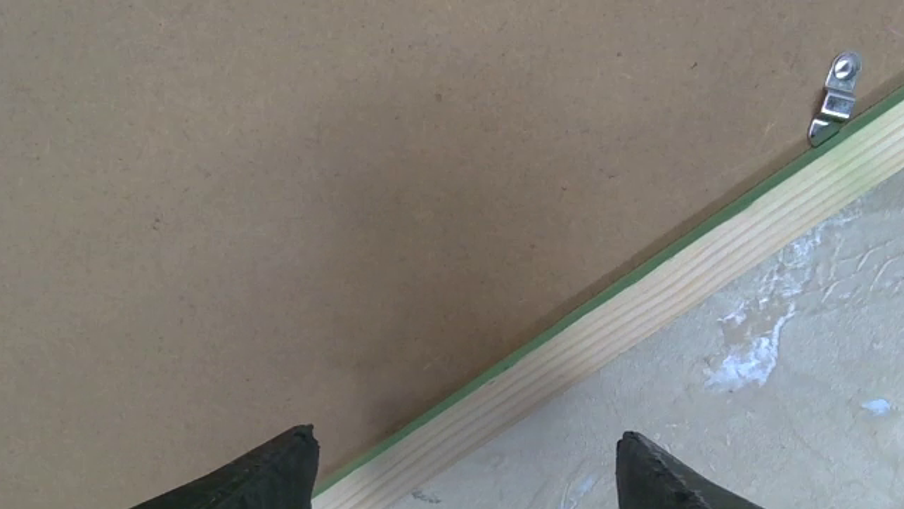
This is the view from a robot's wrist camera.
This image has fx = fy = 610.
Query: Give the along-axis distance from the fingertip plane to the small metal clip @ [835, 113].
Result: Approximately 2.5 in.
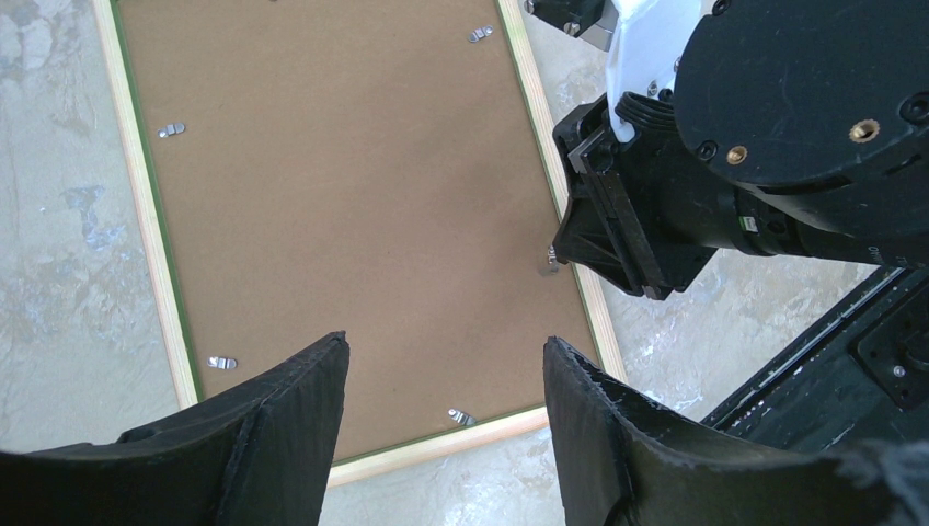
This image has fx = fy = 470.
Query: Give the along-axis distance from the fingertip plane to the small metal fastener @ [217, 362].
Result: Approximately 4.2 in.
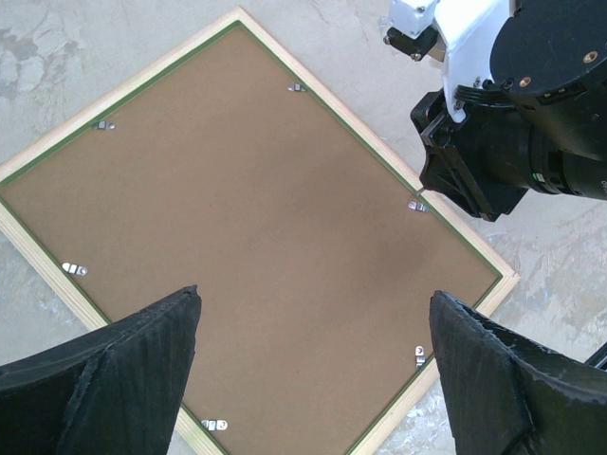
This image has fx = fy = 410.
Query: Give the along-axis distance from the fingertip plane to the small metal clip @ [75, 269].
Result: Approximately 5.8 in.
